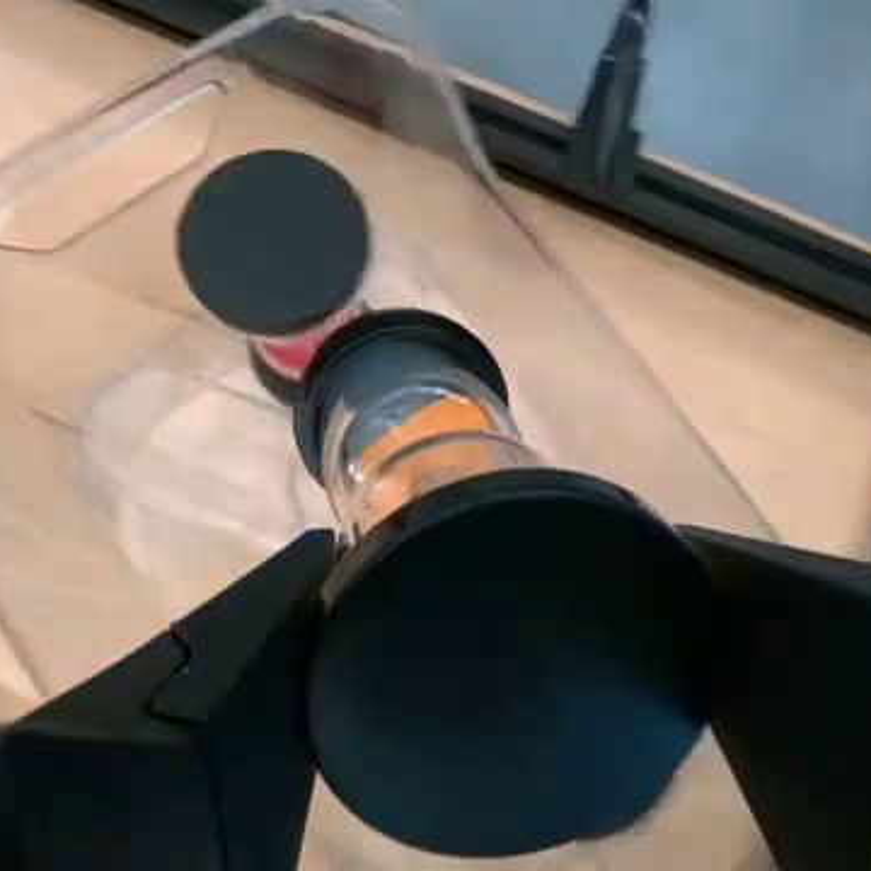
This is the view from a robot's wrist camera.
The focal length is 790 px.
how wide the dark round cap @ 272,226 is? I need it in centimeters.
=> 4.6cm
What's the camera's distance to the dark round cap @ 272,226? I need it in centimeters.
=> 18.8cm
